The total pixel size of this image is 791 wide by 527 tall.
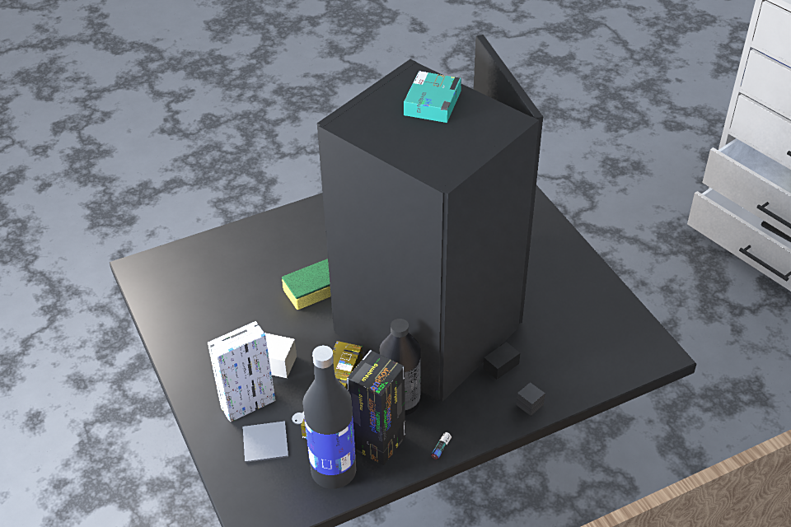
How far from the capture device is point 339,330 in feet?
6.672

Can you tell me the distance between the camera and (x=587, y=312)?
2078 millimetres

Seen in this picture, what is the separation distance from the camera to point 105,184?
3.385 metres

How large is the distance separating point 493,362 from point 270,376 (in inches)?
15.67

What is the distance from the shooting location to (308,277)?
2.103 meters

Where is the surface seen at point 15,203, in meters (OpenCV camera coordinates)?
(-1.158, -0.182, 3.325)

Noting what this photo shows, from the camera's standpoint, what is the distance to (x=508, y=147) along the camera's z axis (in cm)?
167.1

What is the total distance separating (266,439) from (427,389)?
29.5cm

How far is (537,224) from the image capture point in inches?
88.75

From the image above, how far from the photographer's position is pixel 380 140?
167.8 centimetres

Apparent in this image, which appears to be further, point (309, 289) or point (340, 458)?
point (309, 289)

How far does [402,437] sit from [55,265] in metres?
1.633

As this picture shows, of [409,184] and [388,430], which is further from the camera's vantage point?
[388,430]

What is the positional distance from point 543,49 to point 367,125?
2.304 m

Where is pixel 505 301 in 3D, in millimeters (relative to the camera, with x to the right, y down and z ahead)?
(196, 68, 1944)

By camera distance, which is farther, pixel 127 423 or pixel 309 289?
pixel 127 423

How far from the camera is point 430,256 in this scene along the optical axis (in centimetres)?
170.0
